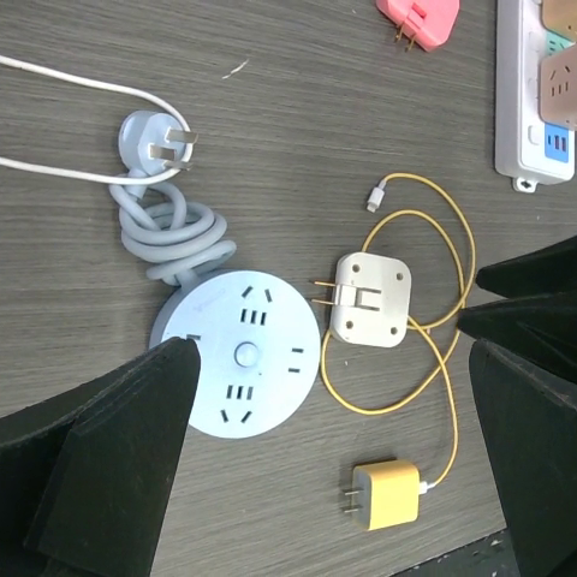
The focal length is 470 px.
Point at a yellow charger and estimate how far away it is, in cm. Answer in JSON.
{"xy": [386, 495], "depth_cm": 33.3}
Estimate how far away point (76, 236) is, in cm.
26.0
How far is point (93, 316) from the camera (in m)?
0.264
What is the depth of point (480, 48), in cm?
41.8
